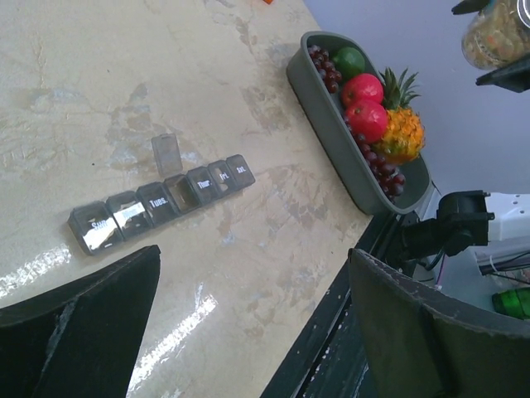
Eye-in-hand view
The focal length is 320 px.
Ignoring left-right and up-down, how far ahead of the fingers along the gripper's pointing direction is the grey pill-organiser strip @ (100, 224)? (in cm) Close to 7.7 cm.
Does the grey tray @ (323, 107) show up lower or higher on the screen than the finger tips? The grey tray @ (323, 107) is higher in the camera image.
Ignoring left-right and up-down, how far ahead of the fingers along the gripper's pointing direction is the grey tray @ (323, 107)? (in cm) Close to 37.6 cm.
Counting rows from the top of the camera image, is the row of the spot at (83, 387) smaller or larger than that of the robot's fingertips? The row number is larger for the spot at (83, 387).
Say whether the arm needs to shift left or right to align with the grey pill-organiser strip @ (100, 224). It's left for the grey pill-organiser strip @ (100, 224).
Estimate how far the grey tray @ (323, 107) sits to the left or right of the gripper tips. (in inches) Estimate: 3.8 in to the right.
